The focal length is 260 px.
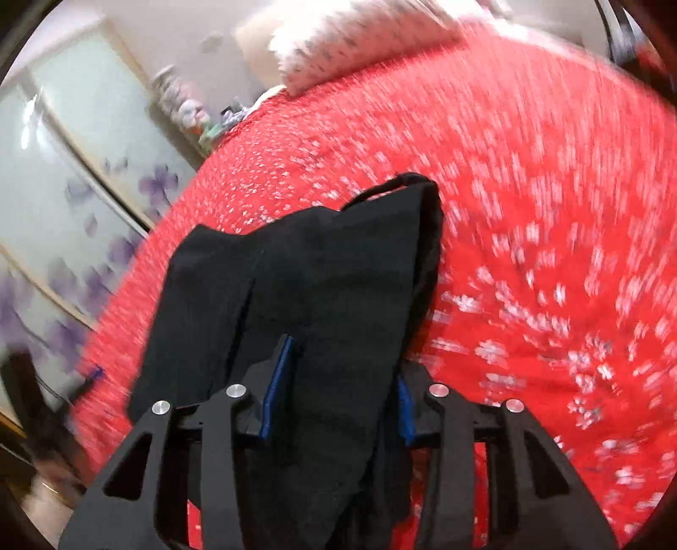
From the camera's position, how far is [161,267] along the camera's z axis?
17.66 inches

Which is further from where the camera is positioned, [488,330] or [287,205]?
[287,205]

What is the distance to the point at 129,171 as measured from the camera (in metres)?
1.270

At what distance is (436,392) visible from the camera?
0.074 meters

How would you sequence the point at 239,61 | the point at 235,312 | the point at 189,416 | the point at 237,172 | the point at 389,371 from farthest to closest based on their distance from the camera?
1. the point at 239,61
2. the point at 237,172
3. the point at 235,312
4. the point at 389,371
5. the point at 189,416

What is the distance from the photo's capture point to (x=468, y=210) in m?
0.187

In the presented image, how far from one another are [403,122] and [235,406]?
1.288 ft

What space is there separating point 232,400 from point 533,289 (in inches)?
6.55

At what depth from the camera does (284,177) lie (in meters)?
0.393

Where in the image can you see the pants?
(305, 271)

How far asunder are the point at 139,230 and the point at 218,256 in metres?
1.673

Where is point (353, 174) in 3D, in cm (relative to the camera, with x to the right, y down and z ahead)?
(1.9, -12.1, 29.4)

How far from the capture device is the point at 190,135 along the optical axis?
1553mm

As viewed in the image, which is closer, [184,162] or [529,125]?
[529,125]

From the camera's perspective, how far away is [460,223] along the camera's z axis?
0.183 metres

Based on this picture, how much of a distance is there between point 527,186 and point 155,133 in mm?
2242

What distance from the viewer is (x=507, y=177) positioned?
0.185 metres

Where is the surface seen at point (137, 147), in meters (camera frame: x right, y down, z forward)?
(-1.442, -0.923, 1.299)
